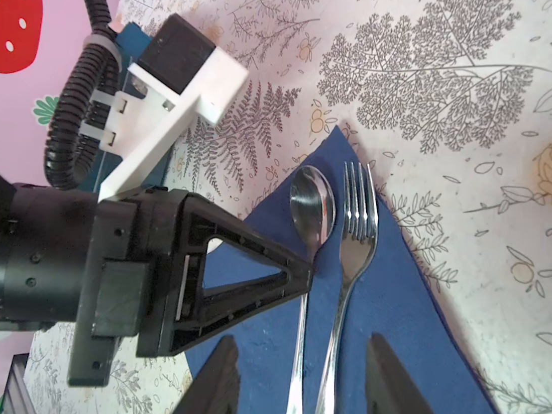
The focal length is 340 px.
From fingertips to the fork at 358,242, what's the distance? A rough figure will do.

10cm.

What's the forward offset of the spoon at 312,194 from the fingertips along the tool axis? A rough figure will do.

11cm from the fingertips.

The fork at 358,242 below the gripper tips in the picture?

No.

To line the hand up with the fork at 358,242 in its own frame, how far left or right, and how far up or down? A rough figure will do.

You'd move 3cm to the right and 3cm down.

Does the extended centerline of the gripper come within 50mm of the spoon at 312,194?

yes

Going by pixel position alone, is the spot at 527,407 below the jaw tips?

Yes.

